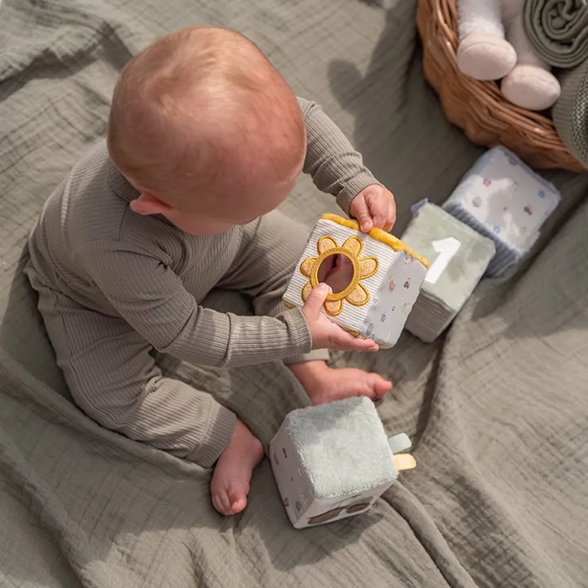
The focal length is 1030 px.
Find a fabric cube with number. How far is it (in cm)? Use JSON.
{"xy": [444, 268], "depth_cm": 107.1}
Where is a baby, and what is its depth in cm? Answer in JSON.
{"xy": [191, 246], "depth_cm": 92.8}
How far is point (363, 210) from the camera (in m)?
0.99
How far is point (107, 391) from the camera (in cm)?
99.5
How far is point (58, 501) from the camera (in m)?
0.95
